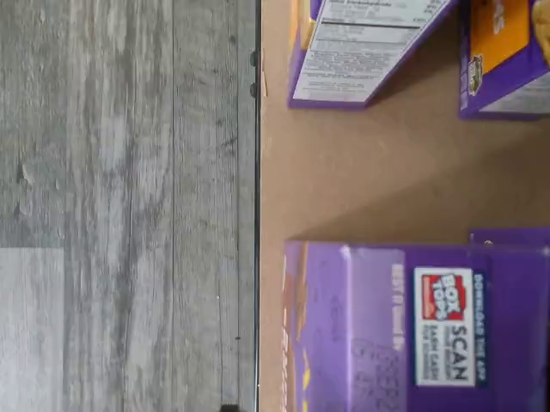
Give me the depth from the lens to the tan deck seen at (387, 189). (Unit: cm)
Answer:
Roughly 31.7 centimetres.
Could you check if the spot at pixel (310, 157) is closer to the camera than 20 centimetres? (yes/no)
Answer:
No.
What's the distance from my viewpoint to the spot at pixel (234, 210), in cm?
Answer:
Roughly 38.1 centimetres.
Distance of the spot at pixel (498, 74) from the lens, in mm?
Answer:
Roughly 269 millimetres.
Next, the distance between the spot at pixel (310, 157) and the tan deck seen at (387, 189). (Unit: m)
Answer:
Roughly 0.051 metres.
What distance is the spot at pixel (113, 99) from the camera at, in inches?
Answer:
Roughly 14.9 inches.
